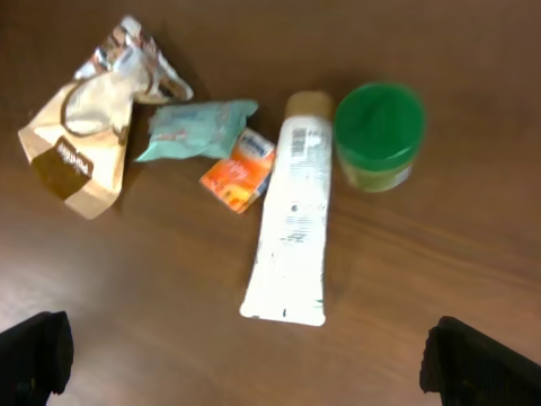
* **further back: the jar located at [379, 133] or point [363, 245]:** point [363, 245]
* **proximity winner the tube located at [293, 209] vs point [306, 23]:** tube located at [293, 209]
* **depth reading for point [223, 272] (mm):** 372
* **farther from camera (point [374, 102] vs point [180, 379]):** point [180, 379]
